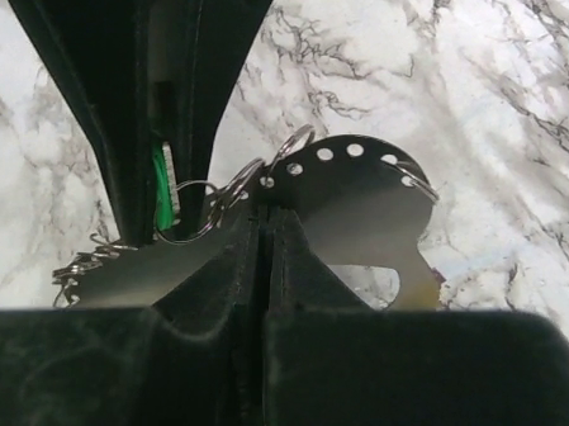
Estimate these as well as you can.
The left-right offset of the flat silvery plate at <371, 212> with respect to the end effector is 3 centimetres right.
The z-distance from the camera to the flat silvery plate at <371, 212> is 15 centimetres.
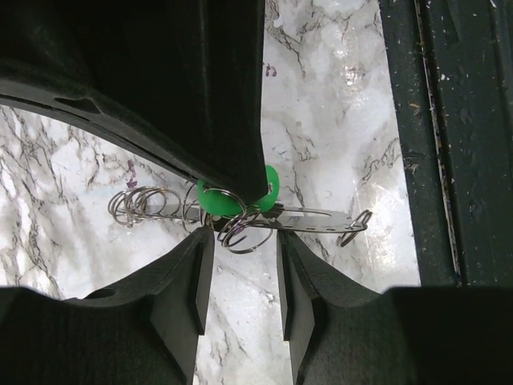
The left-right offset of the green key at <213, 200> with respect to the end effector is 1 centimetre left.
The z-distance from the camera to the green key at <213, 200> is 12 centimetres.
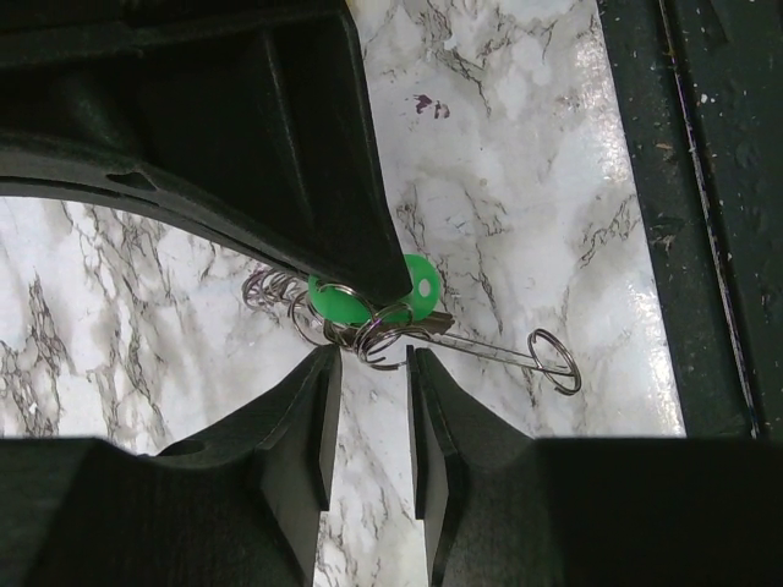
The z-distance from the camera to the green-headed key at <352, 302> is 14 centimetres.
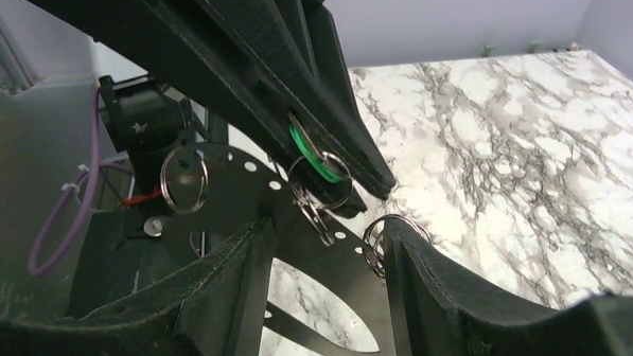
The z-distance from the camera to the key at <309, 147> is 12 centimetres.
